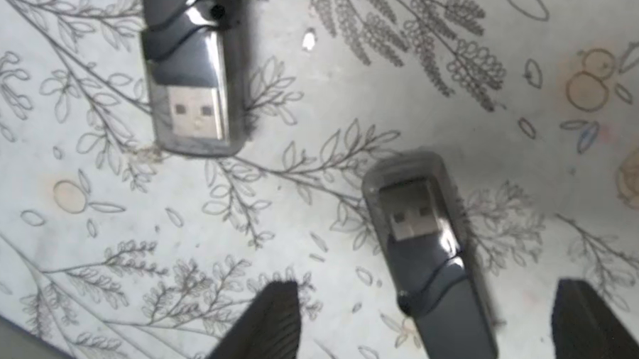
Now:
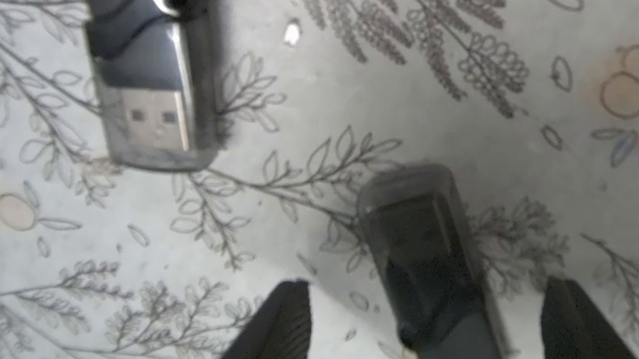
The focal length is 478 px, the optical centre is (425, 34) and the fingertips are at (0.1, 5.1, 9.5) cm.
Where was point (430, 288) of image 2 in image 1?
[424, 262]
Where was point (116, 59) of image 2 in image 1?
[164, 61]
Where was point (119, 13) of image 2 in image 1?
[170, 23]
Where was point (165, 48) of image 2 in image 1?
[205, 52]
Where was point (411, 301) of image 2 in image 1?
[408, 274]
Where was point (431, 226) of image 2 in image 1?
[425, 205]
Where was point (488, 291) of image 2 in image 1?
[476, 266]
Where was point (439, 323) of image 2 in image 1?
[431, 292]
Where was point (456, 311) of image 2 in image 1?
[445, 280]
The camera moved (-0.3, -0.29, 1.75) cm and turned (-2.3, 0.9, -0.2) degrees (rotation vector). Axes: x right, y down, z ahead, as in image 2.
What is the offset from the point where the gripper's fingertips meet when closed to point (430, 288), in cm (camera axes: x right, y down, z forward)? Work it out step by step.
Match in image 1: (424, 262)
Lens distortion: small
Corrected for the turn = (424, 262) rotated by (2.3, -0.9, 0.2) degrees = (416, 239)
Parallax in y = 239 - 288 = -49 px
Pixels from centre = 239 - 34 = 205 px
Depth = (focal length * move down - pixels from centre * move ahead) / parallax = (478 * (-0.29) - 205 * 1.75) / (-49) = (-138.62 - 358.75) / (-49) = -497.37 / (-49) = 10.2 cm
Right of the camera ~ 0.1 cm
Down from the camera ~ 5.1 cm
Offset = (right, down, depth) - fingertips = (0.1, 5.1, 10.2) - (0.1, 5.1, 9.5) = (0.0, 0.0, 0.7) cm
Between the fingers? maybe
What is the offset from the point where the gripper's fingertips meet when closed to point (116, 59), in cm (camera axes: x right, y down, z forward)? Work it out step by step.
Match in image 1: (164, 61)
Lens distortion: small
Corrected for the turn = (164, 61) rotated by (2.3, -0.9, 0.2) degrees = (154, 41)
Parallax in x = 154 - 116 = 38 px
Pixels from centre = 154 - 425 = -271 px
Depth = (focal length * move right - pixels from centre * move ahead) / parallax = (478 * (-0.3) - (-271) * 1.75) / 38 = (-143.4 - (-474.25)) / 38 = 330.85 / 38 = 8.7 cm
Right of the camera = (x - centre x) * depth / focal length = (116 - 425) * 8.7 / 478 = -5.6 cm
Down from the camera = (y - centre y) * depth / focal length = (59 - 34) * 8.7 / 478 = 0.5 cm
Offset = (right, down, depth) - fingertips = (-5.6, 0.5, 8.7) - (0.1, 5.1, 9.5) = (-5.7, -4.6, -0.8) cm
Between the fingers? no
